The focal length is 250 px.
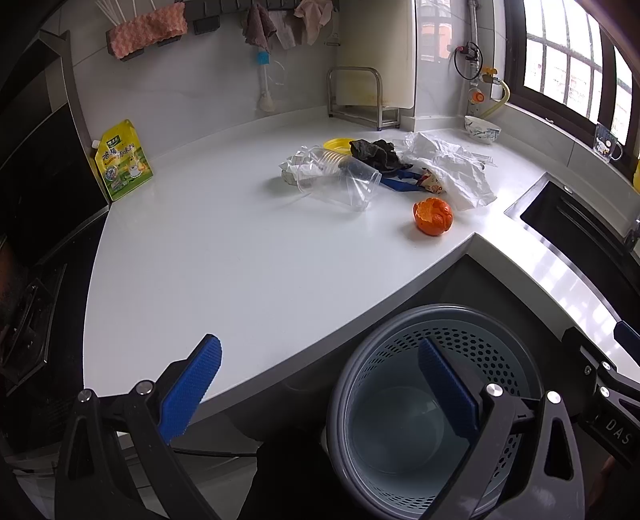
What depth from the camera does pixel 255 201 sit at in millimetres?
325

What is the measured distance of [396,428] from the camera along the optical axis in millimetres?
368

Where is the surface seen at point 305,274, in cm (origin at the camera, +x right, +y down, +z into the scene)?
(-1.4, 0.6, 23.0)

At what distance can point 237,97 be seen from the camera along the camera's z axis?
492mm

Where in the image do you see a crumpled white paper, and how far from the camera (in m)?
(453, 168), 0.283 m

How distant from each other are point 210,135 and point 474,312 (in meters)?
0.67

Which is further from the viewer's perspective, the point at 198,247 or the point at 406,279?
the point at 198,247

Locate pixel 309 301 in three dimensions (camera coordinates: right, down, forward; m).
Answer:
(-0.010, 0.029, 0.210)

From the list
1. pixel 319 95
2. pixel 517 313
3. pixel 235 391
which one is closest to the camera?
pixel 235 391

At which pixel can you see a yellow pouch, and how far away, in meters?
[121,161], 0.391 meters

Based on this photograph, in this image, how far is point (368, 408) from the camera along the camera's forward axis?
40.1cm

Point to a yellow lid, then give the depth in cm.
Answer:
(337, 143), 44.5 cm

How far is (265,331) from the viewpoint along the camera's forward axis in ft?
0.63

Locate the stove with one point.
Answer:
[28, 320]

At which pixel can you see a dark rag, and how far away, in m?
(373,154), 0.306 m

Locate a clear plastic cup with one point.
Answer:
(341,180)

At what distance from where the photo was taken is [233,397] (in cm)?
16.7

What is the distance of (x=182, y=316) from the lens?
204 mm

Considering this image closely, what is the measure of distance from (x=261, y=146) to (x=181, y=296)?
40.9cm

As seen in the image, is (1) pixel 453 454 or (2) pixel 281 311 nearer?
(2) pixel 281 311

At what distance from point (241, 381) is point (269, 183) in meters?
0.29

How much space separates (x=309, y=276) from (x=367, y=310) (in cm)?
6.3

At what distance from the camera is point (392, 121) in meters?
0.54
